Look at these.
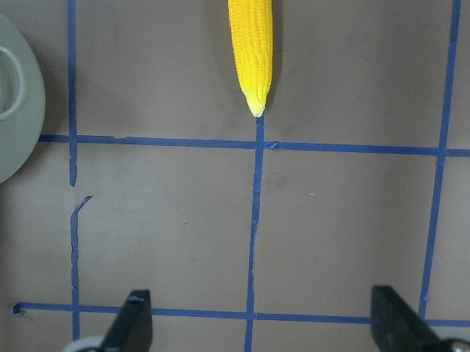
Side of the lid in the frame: left.
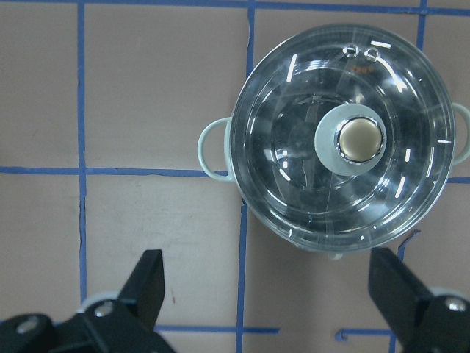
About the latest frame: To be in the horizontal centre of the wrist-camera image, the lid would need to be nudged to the left.
